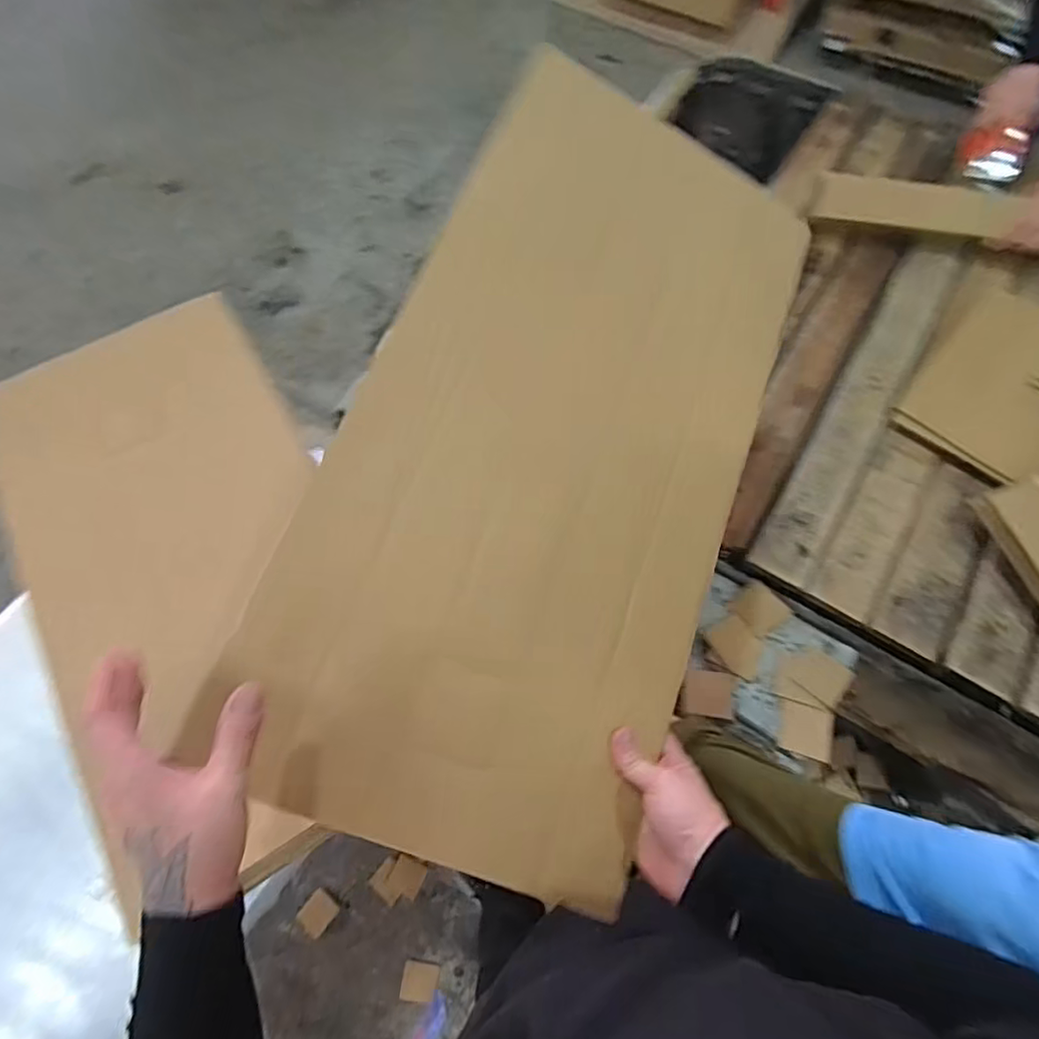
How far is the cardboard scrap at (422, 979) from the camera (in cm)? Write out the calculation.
Endpoints: (423, 961), (415, 1003)
Real span ~ 8.7 cm
Span in the image = sqrt((423 - 415)**2 + (1003 - 961)**2) = 43 px
Focal length ~ 560 px
Depth = focal length * real span / span in the image = 560 * 8.7 / 43 = 113.3 cm
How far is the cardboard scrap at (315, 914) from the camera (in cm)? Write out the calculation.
Endpoints: (331, 895), (303, 932)
Real span ~ 9.5 cm
Span in the image = sqrt((331 - 303)**2 + (932 - 895)**2) = 46 px
Depth = focal length * real span / span in the image = 560 * 9.5 / 46 = 115.7 cm
